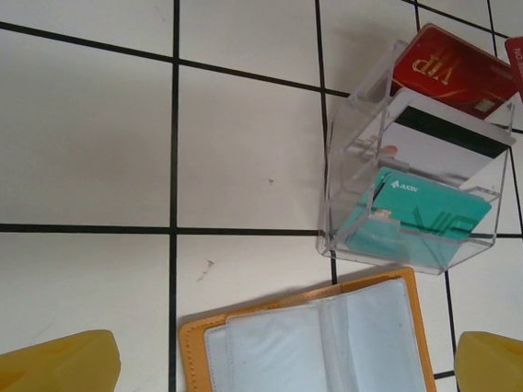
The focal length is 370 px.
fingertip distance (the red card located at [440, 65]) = 19.0 cm
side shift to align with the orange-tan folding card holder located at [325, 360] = 2.3 cm to the right
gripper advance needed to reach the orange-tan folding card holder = 8.2 cm
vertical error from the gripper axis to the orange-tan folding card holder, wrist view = 9.6 cm down
